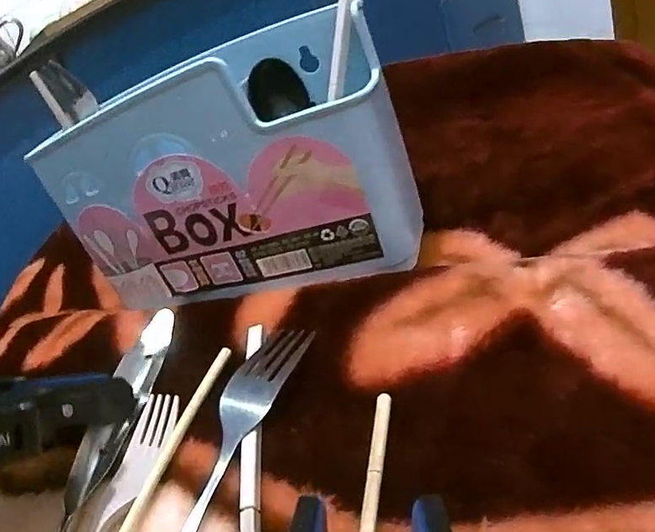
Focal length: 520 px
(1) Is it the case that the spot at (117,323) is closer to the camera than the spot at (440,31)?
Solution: Yes
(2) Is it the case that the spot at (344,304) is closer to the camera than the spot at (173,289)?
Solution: Yes
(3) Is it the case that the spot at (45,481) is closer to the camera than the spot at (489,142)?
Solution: Yes
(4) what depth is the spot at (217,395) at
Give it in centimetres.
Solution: 20.8
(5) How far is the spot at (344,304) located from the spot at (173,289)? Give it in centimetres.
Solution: 10.7
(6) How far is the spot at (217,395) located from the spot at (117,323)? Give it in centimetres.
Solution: 11.2
